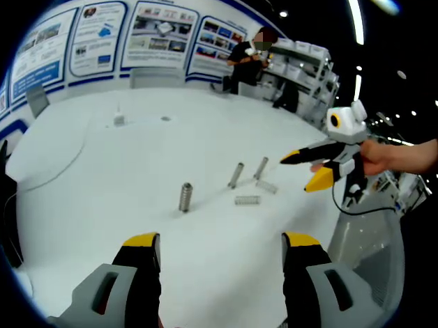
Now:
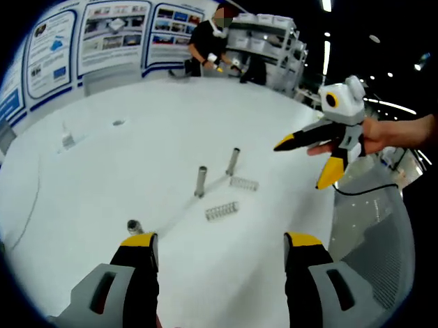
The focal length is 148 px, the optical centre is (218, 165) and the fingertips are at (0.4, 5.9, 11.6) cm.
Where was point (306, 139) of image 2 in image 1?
[310, 156]
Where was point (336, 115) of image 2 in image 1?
[338, 134]
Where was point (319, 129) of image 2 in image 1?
[322, 148]
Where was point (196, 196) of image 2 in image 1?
[229, 187]
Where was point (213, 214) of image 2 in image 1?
[240, 201]
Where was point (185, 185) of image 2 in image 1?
[221, 177]
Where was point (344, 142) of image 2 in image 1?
[338, 157]
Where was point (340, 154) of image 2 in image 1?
[331, 166]
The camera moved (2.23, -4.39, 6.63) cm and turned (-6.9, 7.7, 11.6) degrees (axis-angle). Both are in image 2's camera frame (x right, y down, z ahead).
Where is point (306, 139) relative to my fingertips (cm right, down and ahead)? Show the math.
Match in image 1: (310, 156)
Lens distortion: too large to triangulate
Depth by eye ≈ 23.5 cm
Right of the camera ≈ 16.1 cm
Down from the camera ≈ -4.8 cm
From the fingertips = (right, down, depth) - fingertips = (16.1, -4.8, 23.5) - (0.4, 5.9, 11.6) = (15.7, -10.7, 11.9) cm
If I closed now, would that point be between the fingertips? no
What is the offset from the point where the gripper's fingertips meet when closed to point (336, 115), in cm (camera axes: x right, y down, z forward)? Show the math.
Match in image 1: (338, 134)
Lens distortion: too large to triangulate
Depth by eye ≈ 17.4 cm
Right of the camera ≈ 19.2 cm
Down from the camera ≈ -8.2 cm
From the fingertips = (right, down, depth) - fingertips = (19.2, -8.2, 17.4) - (0.4, 5.9, 11.6) = (18.8, -14.1, 5.8) cm
If I closed now, would that point be between the fingertips? no
